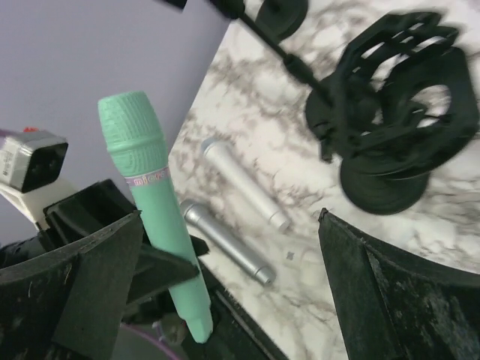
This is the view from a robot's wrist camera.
Operator: Am I, at my fingertips, closer than 97 cm to the white microphone seen at 217,153?
Options: Yes | No
Robot: Yes
